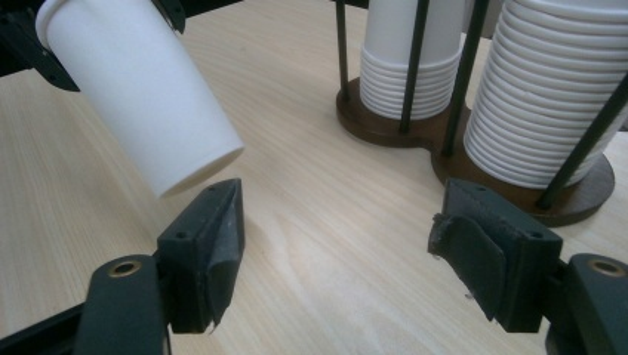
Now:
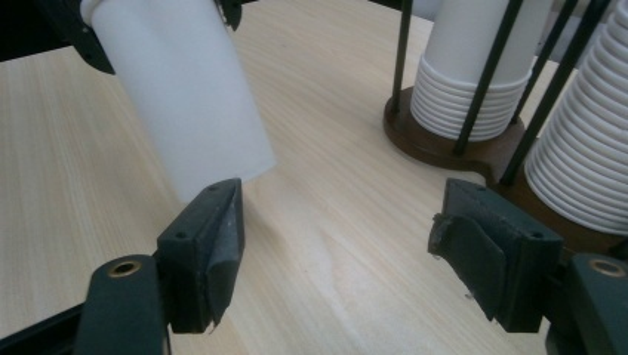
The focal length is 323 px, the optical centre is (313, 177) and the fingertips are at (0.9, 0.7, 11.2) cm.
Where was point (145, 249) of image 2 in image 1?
[113, 250]
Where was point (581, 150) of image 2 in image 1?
[502, 116]
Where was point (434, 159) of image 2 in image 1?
[383, 139]
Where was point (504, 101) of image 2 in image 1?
[438, 79]
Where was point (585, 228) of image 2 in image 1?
[514, 186]
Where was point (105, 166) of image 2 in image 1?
[72, 177]
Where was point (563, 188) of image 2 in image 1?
[492, 152]
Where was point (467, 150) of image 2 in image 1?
[411, 128]
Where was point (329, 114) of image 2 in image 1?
[285, 108]
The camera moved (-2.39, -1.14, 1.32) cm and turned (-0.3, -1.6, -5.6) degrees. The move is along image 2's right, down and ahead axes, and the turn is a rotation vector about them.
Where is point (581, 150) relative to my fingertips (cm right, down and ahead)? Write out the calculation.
In image 1: (502, 116)
Lens distortion: small
Corrected for the turn = (502, 116) rotated by (0.3, 1.6, 5.6) degrees = (520, 133)
Shift in x = 520 - 581 = -61 px
Pixels from centre = 520 - 313 = 207 px
Depth = (focal length * move right - pixels from centre * move ahead) / shift = (323 * (-2.39) - 207 * 1.32) / (-61) = (-771.97 - 273.24) / (-61) = -1045.21 / (-61) = 17.1 cm
Right of the camera = (x - centre x) * depth / focal length = (581 - 313) * 17.1 / 323 = 14.2 cm
Down from the camera = (y - centre y) * depth / focal length = (150 - 177) * 17.1 / 323 = -1.4 cm
From the fingertips = (right, down, depth) - fingertips = (14.2, -1.4, 17.1) - (0.9, 0.7, 11.2) = (13.3, -2.1, 5.9) cm
Would closing now pinch that exact spot? no
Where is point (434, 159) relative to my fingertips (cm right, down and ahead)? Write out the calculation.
In image 1: (383, 139)
Lens distortion: small
Corrected for the turn = (383, 139) rotated by (0.3, 1.6, 5.6) degrees = (396, 145)
Shift in x = 396 - 434 = -38 px
Pixels from centre = 396 - 313 = 83 px
Depth = (focal length * move right - pixels from centre * move ahead) / shift = (323 * (-2.39) - 83 * 1.32) / (-38) = (-771.97 - 109.56) / (-38) = -881.53 / (-38) = 23.2 cm
Right of the camera = (x - centre x) * depth / focal length = (434 - 313) * 23.2 / 323 = 8.7 cm
Down from the camera = (y - centre y) * depth / focal length = (159 - 177) * 23.2 / 323 = -1.3 cm
From the fingertips = (right, down, depth) - fingertips = (8.7, -1.3, 23.2) - (0.9, 0.7, 11.2) = (7.8, -2.0, 12.0) cm
Would closing now pinch that exact spot? no
